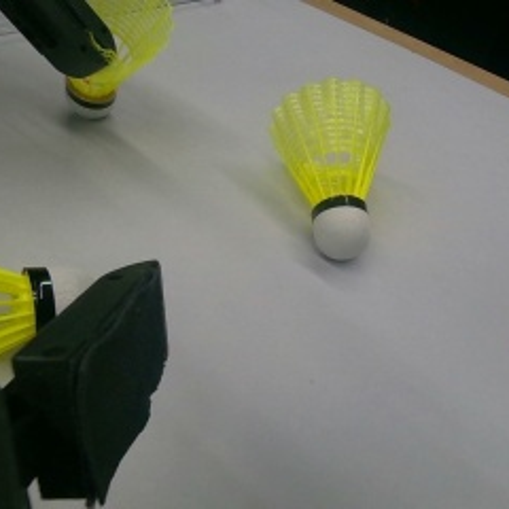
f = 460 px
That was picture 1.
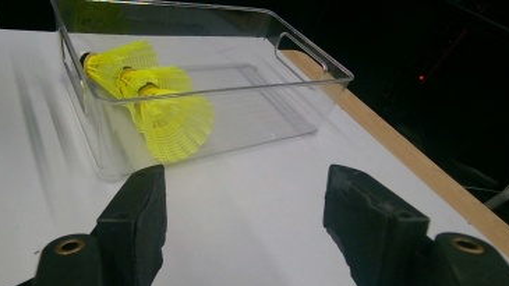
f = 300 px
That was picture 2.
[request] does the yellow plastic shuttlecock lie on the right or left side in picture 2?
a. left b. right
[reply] a
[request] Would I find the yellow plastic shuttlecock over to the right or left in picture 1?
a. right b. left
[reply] a
